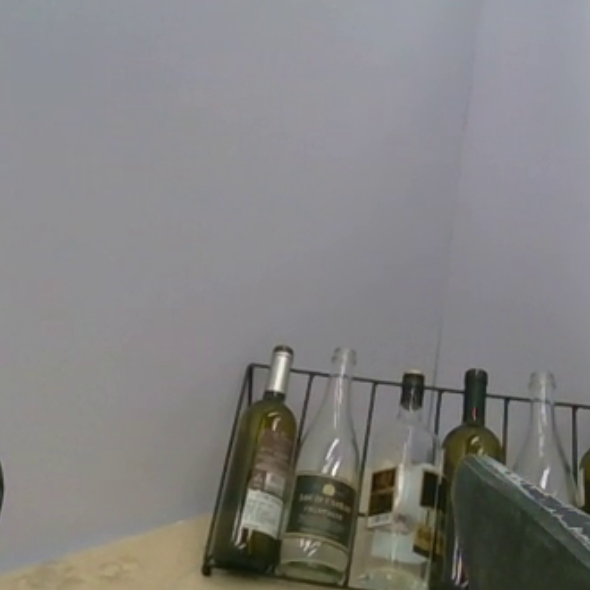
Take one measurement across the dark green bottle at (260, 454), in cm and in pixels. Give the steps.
True span ≈ 29.2 cm
Edge pixels: (241, 568), (280, 346)
Apparent span = √((280 - 241)² + (568 - 346)²) = 225 px
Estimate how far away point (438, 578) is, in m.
0.865
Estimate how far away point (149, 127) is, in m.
0.882
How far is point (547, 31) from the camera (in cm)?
100.8
